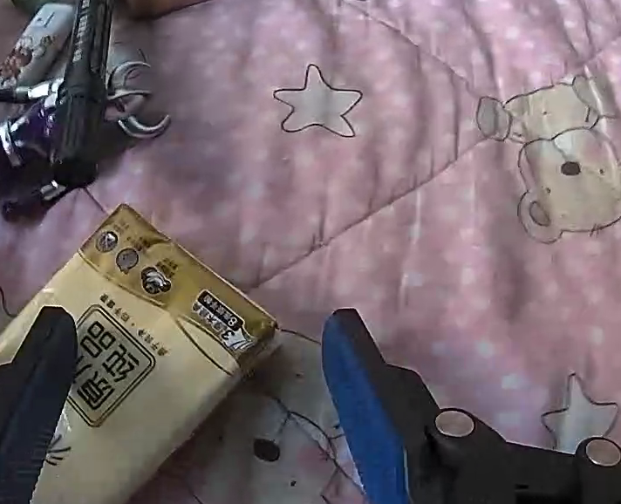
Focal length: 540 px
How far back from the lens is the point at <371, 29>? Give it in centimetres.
17.0 centimetres
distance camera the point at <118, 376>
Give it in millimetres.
110 millimetres
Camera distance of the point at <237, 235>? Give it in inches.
5.7 inches
